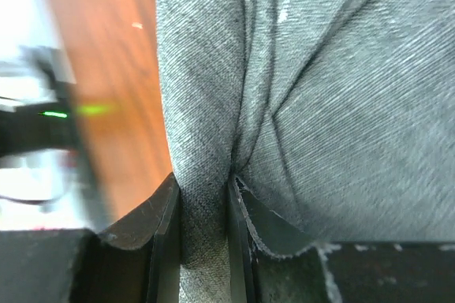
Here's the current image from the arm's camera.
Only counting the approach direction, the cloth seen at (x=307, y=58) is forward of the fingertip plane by 10 millimetres.
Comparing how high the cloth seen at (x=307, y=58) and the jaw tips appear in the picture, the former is higher.
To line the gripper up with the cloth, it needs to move 36 millimetres to the right.
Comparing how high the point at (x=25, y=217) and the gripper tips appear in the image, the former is lower.
